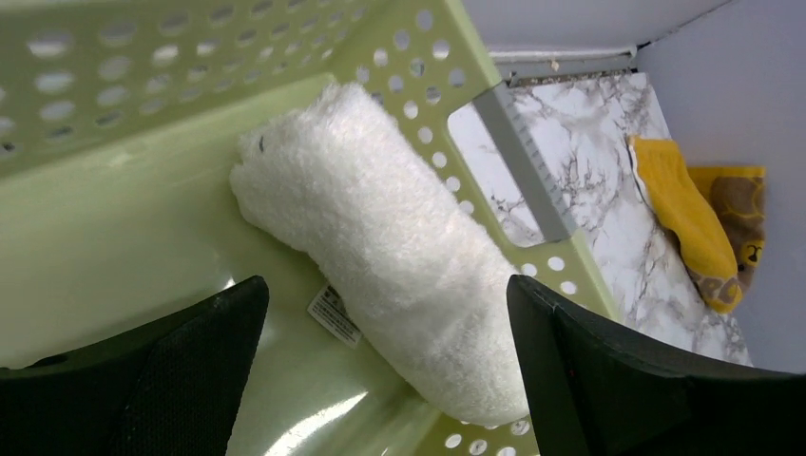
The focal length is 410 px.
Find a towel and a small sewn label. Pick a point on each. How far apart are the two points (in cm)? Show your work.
Towel: at (336, 189), depth ≈ 13.3 cm
Small sewn label: at (326, 309), depth ≈ 19.5 cm
Difference across the image ≈ 5.2 cm
Depth difference = 19.5 − 13.3 = 6.2 cm
Distance = √(difference across the image² + depth difference²) = √(5.2² + 6.2²) = 8.1 cm
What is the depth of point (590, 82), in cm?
46.0
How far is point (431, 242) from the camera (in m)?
0.156
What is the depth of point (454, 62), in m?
0.186
